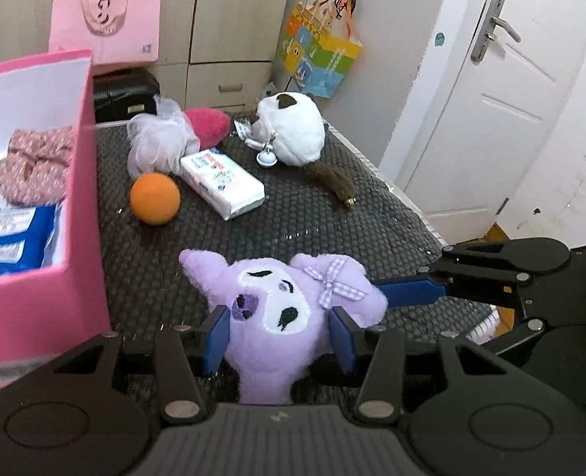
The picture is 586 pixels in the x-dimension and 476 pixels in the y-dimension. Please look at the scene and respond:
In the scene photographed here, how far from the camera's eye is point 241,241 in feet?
0.873

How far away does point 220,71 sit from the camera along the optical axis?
1.075m

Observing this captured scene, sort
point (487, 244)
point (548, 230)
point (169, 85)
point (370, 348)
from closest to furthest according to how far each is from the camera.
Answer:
point (370, 348)
point (487, 244)
point (169, 85)
point (548, 230)

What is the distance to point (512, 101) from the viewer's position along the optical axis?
0.861 metres

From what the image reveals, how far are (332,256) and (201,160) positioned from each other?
17.2 cm

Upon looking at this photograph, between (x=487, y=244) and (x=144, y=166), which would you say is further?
(x=144, y=166)

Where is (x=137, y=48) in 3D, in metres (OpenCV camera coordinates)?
(-0.412, -0.514, 0.715)

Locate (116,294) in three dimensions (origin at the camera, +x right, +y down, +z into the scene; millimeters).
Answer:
(-119, 39, 201)

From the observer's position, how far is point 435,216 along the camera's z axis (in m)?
1.172

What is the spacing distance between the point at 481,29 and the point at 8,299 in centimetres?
95.8

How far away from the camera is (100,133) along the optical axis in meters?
0.330

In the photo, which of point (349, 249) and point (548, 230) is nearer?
point (349, 249)

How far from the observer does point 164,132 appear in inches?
10.70

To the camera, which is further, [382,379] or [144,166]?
[144,166]

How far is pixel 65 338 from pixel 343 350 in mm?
112

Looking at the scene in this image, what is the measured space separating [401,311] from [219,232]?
0.160 meters

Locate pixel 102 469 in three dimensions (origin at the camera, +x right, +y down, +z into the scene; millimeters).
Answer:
(-30, 38, 37)

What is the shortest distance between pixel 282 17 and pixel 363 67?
478 millimetres

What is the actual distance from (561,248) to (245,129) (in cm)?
35.6

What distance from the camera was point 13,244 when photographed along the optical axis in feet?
0.576

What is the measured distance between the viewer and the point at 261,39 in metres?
1.064

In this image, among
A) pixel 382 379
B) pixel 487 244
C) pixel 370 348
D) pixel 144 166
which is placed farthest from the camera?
pixel 144 166

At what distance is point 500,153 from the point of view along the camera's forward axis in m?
1.047
